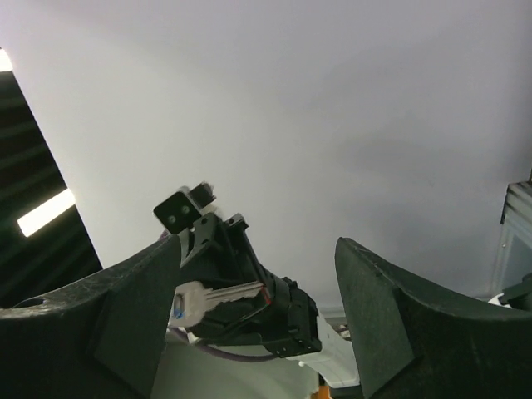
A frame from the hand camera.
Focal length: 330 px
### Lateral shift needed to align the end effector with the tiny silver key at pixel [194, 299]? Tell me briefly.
Maybe 4.2 cm to the left.

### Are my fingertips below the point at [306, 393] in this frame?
No.

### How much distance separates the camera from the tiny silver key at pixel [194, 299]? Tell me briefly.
Maybe 21.1 cm.

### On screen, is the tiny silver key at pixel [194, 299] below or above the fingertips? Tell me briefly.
The tiny silver key at pixel [194, 299] appears below the fingertips in the photo.

